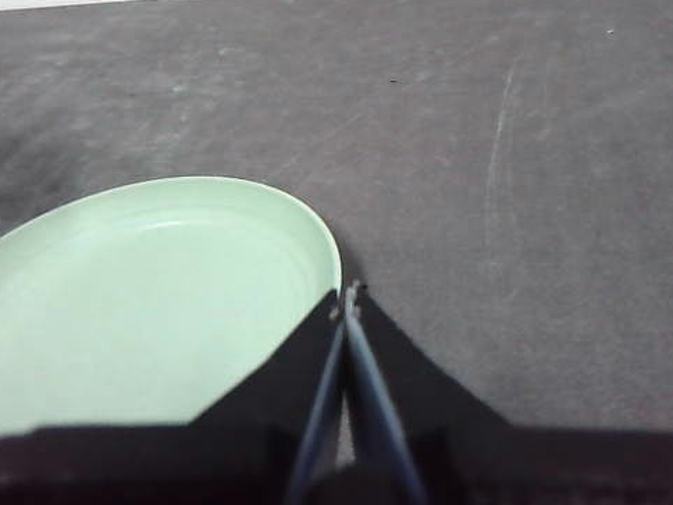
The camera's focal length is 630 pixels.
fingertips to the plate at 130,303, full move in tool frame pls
Left 0.108 metres, down 0.099 metres and forward 0.158 metres
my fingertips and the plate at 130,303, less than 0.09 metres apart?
No
